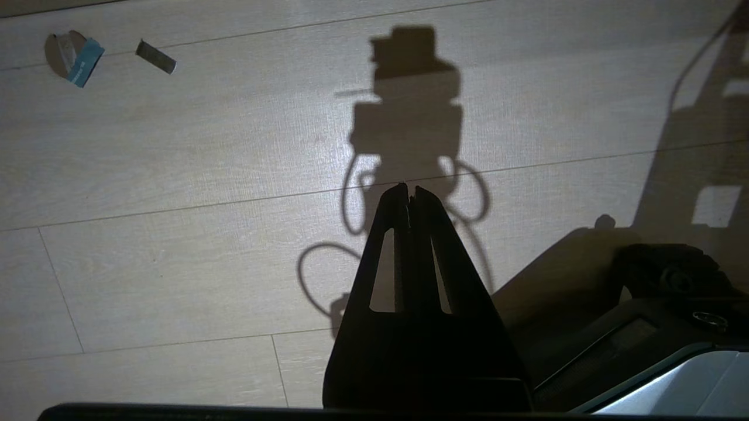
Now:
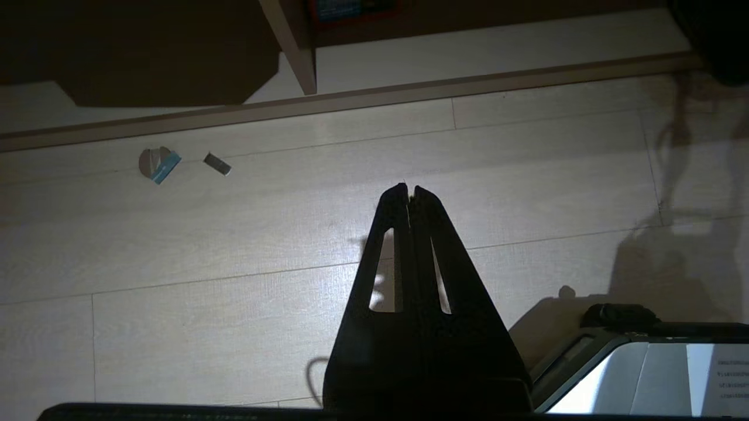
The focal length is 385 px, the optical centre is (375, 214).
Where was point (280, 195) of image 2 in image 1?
[247, 100]
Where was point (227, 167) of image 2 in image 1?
[170, 62]
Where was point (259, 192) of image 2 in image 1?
[219, 97]
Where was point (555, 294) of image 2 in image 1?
[590, 225]
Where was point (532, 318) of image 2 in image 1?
[558, 251]
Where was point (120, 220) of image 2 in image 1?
[45, 136]
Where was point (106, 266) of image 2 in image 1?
[44, 195]
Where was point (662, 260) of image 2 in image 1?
[732, 184]
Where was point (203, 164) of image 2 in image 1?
[136, 58]
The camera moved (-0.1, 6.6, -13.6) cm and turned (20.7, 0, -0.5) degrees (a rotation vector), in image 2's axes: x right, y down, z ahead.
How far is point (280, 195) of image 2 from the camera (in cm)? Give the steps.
In image 1: (247, 100)
Lens distortion: small
With the camera's turn undone = (247, 100) rotated by (-20.7, 0, 0.5) degrees = (252, 241)
Shift in y = 241 - 195 = 46 px
Pixels from centre = 241 - 214 = 27 px
Depth = (focal length * move down - pixels from centre * move ahead) / shift = (385 * 6.6 - 27 * (-13.6)) / 46 = (2541 - (-367.2)) / 46 = 2908.2 / 46 = 63.2 cm
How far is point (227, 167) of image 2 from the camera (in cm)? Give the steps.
In image 1: (170, 62)
Lens distortion: small
With the camera's turn undone = (170, 62) rotated by (-20.7, 0, 0.5) degrees = (185, 207)
Shift in x = 185 - 227 = -42 px
Pixels from centre = 185 - 375 = -190 px
Depth = (focal length * move right - pixels from centre * move ahead) / shift = (385 * (-0.1) - (-190) * (-13.6)) / (-42) = (-38.5 - 2584) / (-42) = -2622.5 / (-42) = 62.4 cm
